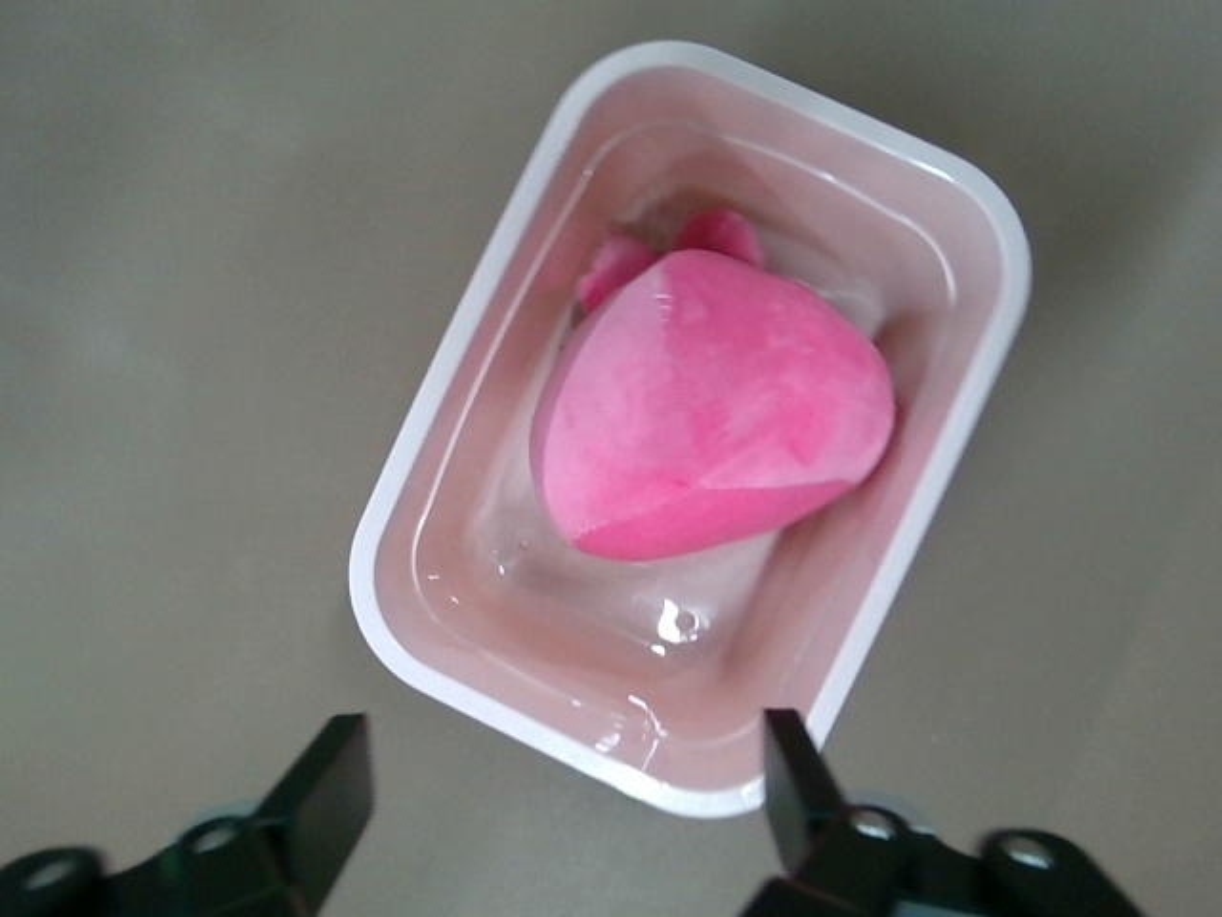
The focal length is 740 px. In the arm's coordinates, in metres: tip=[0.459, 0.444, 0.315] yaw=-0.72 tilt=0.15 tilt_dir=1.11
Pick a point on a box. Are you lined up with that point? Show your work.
Box: at (638, 673)
Going straight down, the gripper lands at: (613, 571)
Gap right in the image ≈ 0.015 m
Gap up in the image ≈ -0.060 m
Image right, in the arm's axes = (cos(yaw), sin(yaw)) = (cos(-0.72), sin(-0.72)) = (0.752, -0.659)
Image up, in the arm's axes = (-sin(yaw), cos(yaw)) = (0.659, 0.752)
Move = gap right · image right + gap up · image up = 0.015 · (0.752, -0.659) + (-0.060) · (0.659, 0.752) = (-0.028, -0.055) m
Target = tip + move = (0.459, 0.444) + (-0.028, -0.055) = (0.431, 0.389) m
Distance to move = √((-0.028)² + (-0.055)²) = 0.062 m
Lined up (within 0.02 m)? 0.062 ≥ 0.02, so no
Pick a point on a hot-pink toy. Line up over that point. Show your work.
Hot-pink toy: at (715, 402)
Going straight down, the gripper lands at: (613, 571)
Gap right in the image ≈ 0.051 m
Gap up in the image ≈ 0.090 m
Image right, in the arm's axes = (cos(yaw), sin(yaw)) = (cos(-0.72), sin(-0.72)) = (0.752, -0.659)
Image up, in the arm's axes = (-sin(yaw), cos(yaw)) = (0.659, 0.752)
Move = gap right · image right + gap up · image up = 0.051 · (0.752, -0.659) + 0.090 · (0.659, 0.752) = (0.098, 0.034) m
Target = tip + move = (0.459, 0.444) + (0.098, 0.034) = (0.557, 0.478) m
Distance to move = √(0.098² + 0.034²) = 0.104 m
Lined up already (within 0.02 m)? 0.104 ≥ 0.02, so no
